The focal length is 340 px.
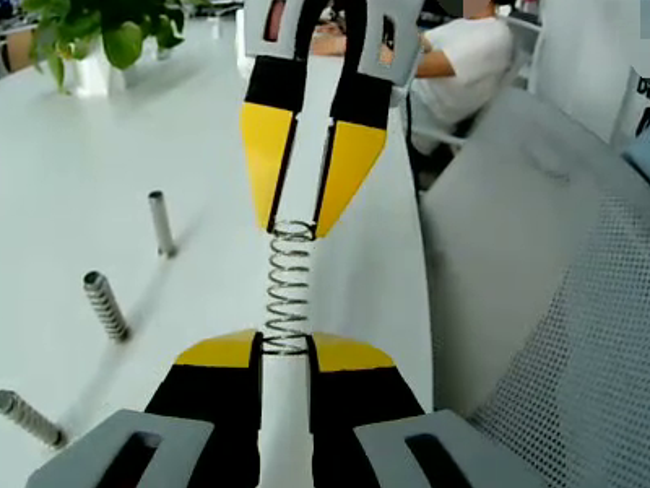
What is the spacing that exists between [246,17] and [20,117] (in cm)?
63.3

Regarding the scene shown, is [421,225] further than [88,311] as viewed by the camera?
Yes

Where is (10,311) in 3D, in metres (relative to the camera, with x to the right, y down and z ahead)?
(-0.237, 0.068, 0.181)

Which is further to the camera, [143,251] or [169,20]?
[169,20]

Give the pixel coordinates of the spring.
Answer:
(285, 282)

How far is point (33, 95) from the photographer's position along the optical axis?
52.3 centimetres

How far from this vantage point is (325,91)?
61.8cm

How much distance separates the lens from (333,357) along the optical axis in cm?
10.2

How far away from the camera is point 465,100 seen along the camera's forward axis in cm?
95.1

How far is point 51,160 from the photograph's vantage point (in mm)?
339

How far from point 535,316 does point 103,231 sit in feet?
1.170

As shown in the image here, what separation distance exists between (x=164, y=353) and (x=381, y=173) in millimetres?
308

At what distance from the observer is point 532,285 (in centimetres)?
20.9

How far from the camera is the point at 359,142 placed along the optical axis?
13.5cm

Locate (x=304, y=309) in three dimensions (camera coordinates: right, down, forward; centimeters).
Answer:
(-1.4, 4.7, 24.5)

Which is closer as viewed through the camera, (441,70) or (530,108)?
(530,108)

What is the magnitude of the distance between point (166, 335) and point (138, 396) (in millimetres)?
49

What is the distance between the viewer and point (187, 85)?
58.9 cm
